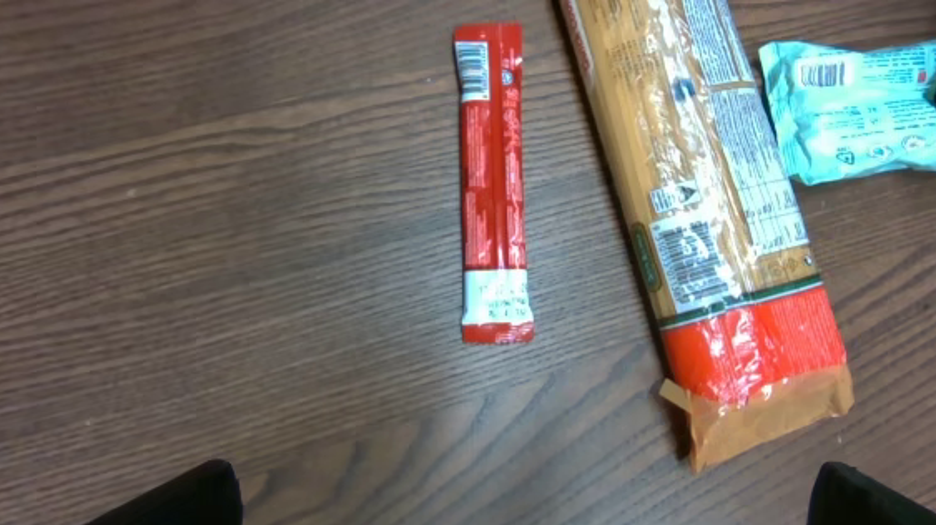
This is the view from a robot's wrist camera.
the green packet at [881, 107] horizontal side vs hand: right
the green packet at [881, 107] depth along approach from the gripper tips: 22 cm
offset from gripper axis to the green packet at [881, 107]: right 19 cm, then up 4 cm
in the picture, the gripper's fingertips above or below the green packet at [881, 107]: below
